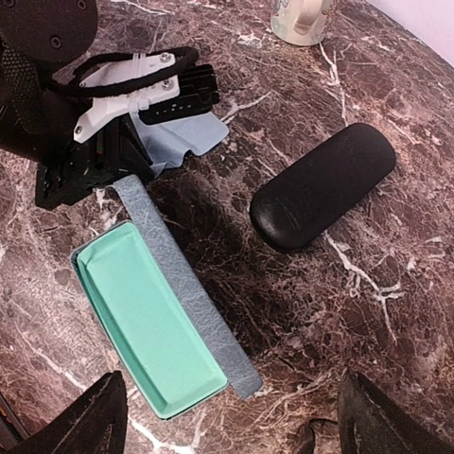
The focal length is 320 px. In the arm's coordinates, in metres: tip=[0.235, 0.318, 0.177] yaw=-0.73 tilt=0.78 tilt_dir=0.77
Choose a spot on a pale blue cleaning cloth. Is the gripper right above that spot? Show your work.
Pale blue cleaning cloth: at (167, 141)
Going straight down, the gripper lands at: (223, 366)
Gap right in the image ≈ -0.052 m
Gap up in the image ≈ 0.193 m
Image right, in the arm's axes = (cos(yaw), sin(yaw)) = (cos(-0.73), sin(-0.73)) = (0.745, -0.667)
Image up, in the arm's axes = (-sin(yaw), cos(yaw)) = (0.667, 0.745)
Move = gap right × image right + gap up × image up = -0.052 × (0.745, -0.667) + 0.193 × (0.667, 0.745) = (0.090, 0.178) m
Target = tip + move = (0.235, 0.318) + (0.090, 0.178) = (0.325, 0.496) m
Length of the move = √(0.090² + 0.178²) = 0.199 m
Lined up (within 0.02 m)? 0.199 ≥ 0.02, so no
